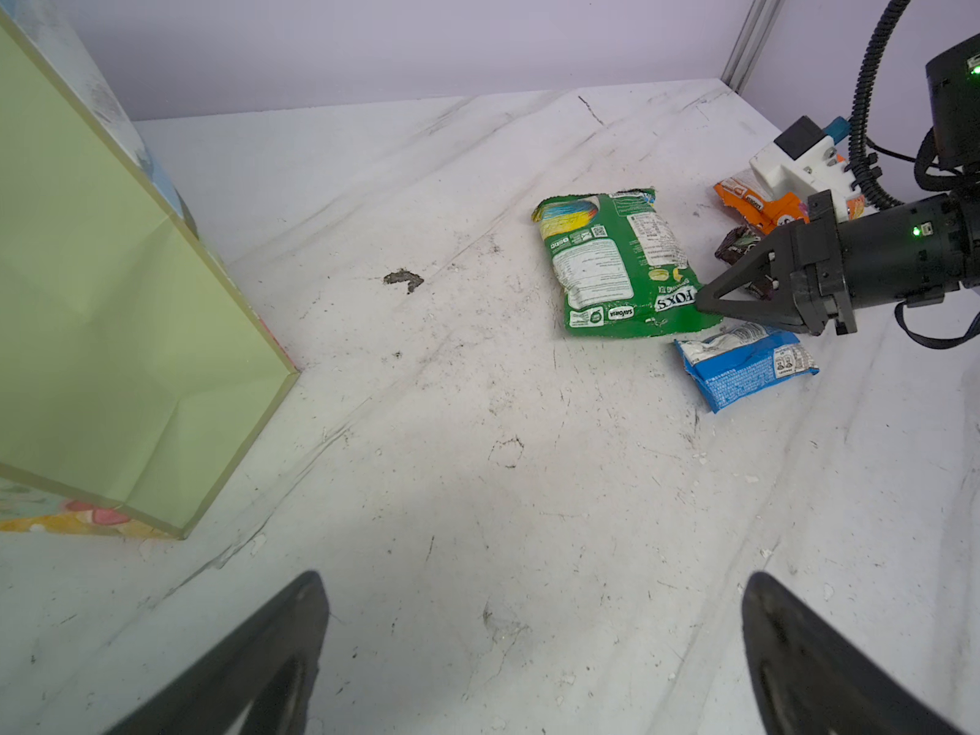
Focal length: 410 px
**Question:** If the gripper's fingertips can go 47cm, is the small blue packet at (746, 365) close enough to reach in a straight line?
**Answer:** Yes.

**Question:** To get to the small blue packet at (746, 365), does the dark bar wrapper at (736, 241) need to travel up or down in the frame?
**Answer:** Down.

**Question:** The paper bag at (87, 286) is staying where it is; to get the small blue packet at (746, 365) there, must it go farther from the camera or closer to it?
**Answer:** Closer.

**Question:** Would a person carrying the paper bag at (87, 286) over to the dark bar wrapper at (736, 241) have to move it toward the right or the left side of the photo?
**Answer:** Right.

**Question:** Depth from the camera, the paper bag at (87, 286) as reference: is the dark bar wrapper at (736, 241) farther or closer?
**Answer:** Farther.

